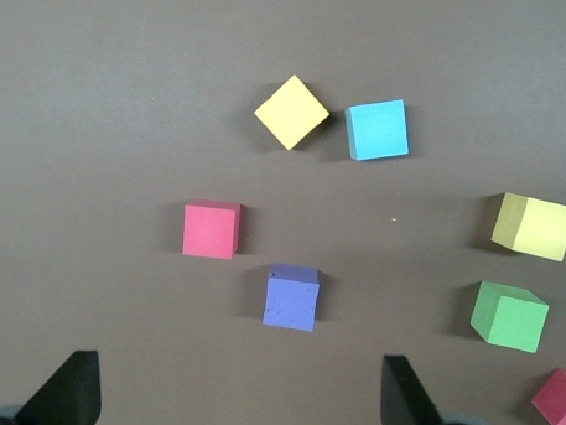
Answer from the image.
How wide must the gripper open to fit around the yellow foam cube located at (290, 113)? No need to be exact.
~0.06m
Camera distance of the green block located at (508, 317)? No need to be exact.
~0.56m
